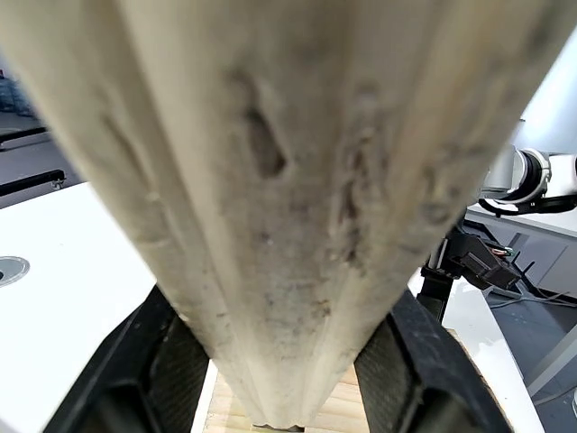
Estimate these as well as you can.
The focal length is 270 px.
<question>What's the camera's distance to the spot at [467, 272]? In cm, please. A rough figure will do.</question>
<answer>25 cm.</answer>
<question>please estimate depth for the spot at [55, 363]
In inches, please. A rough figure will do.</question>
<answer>9 in.</answer>
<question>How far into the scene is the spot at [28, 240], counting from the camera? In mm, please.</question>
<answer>338 mm.</answer>
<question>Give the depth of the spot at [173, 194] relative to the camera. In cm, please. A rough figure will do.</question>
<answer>4 cm.</answer>
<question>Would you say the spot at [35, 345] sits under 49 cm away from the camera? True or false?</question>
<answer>True.</answer>
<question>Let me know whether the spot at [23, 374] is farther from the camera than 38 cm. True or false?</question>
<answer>False.</answer>
